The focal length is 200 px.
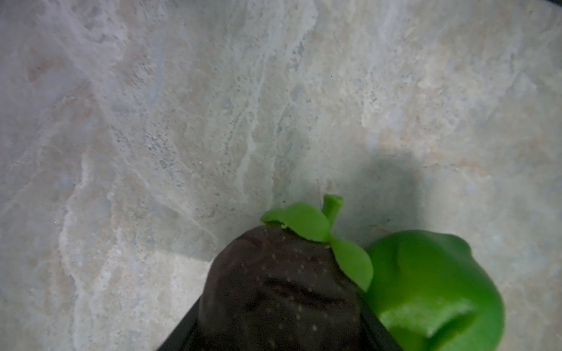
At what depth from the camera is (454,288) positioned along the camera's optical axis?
2.72 inches

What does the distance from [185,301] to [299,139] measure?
0.348ft

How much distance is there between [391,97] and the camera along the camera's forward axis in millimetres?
109

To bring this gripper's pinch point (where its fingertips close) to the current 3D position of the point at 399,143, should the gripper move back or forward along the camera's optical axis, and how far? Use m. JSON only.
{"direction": "forward", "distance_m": 0.017}

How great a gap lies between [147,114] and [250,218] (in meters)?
0.073

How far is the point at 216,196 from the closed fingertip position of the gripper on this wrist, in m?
0.055

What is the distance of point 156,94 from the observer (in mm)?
100

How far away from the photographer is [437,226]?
0.118 metres

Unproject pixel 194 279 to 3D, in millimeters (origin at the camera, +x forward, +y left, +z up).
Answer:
(110, 46, -52)

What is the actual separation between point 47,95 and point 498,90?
0.240 m

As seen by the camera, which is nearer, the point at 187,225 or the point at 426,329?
the point at 426,329

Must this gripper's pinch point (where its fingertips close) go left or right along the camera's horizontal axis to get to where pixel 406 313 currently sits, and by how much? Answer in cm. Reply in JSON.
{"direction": "right", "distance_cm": 4.6}

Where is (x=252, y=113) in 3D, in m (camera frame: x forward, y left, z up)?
(0.104, 0.013, 0.033)

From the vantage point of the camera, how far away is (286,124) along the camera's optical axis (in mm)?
106

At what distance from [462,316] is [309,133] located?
0.091 meters

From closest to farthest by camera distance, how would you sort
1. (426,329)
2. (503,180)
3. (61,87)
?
(426,329) → (61,87) → (503,180)

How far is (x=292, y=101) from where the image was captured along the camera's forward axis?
0.105m

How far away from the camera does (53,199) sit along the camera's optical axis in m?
0.101

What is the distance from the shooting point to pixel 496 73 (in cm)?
11.2

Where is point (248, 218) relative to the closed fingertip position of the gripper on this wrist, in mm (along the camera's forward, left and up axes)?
(15, 15, 31)

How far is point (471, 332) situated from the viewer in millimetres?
67

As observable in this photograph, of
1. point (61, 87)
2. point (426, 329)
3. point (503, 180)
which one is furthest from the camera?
point (503, 180)

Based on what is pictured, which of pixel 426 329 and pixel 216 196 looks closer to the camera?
pixel 426 329

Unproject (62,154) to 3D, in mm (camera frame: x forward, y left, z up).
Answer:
(100, 109, 12)

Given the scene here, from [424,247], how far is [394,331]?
0.032m

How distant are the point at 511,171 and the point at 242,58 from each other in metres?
0.168

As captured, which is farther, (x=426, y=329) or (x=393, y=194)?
(x=393, y=194)
